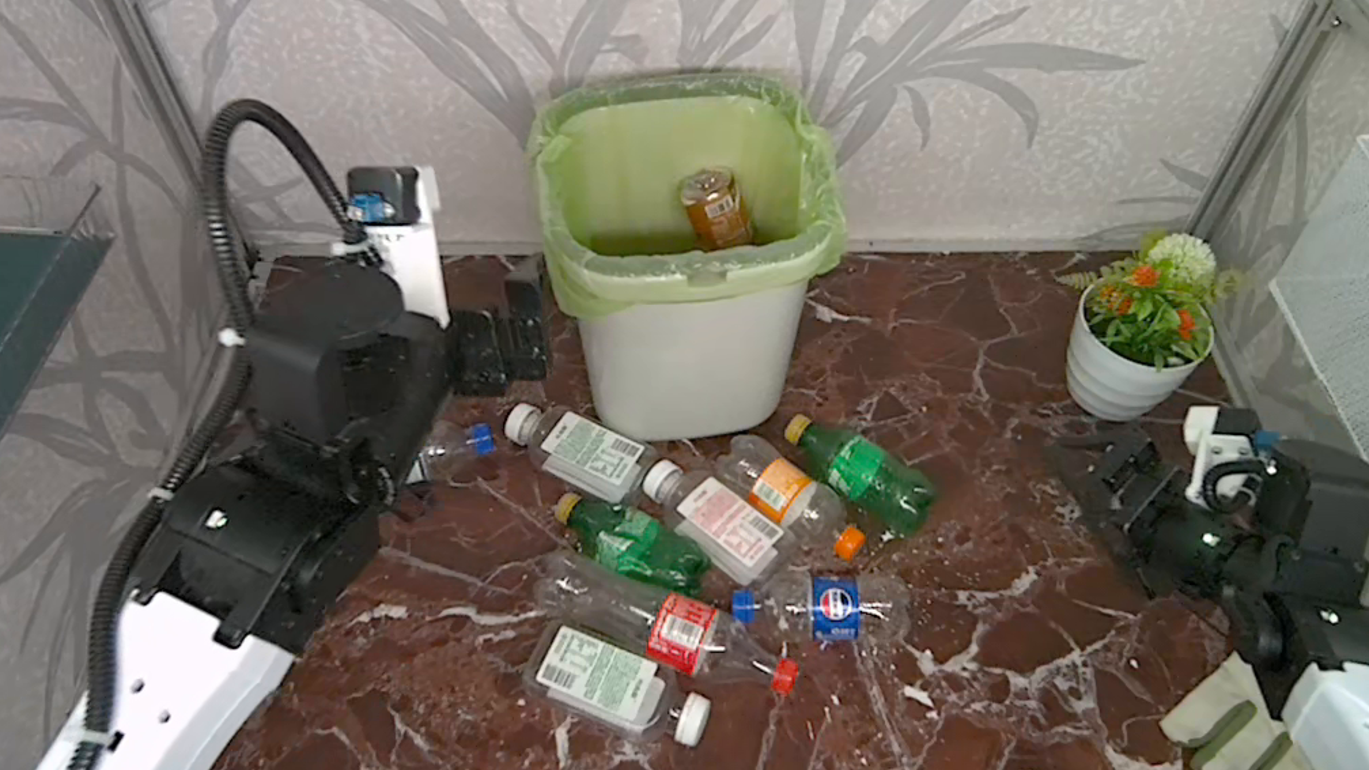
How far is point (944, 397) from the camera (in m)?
1.106
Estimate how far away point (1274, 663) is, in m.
0.591
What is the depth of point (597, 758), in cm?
85.6
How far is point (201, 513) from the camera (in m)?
0.456
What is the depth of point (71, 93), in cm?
95.1
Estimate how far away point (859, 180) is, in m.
1.214
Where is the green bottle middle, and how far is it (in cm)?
(631, 544), 93.9 cm
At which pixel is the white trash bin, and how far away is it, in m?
(687, 369), 1.011 m
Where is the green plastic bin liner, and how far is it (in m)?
(611, 168), 1.024 m
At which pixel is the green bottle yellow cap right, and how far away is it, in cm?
(887, 494), 96.2 cm
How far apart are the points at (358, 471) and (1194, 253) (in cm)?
87.2
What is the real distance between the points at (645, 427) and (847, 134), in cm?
42.3
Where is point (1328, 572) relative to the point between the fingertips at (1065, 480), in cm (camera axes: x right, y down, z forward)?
8.5, 2.8, -20.0
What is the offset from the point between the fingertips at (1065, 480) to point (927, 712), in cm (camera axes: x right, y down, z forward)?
-9.7, 21.2, 6.1
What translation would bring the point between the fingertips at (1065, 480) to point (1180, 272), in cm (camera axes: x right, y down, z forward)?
19.4, -18.4, 19.7
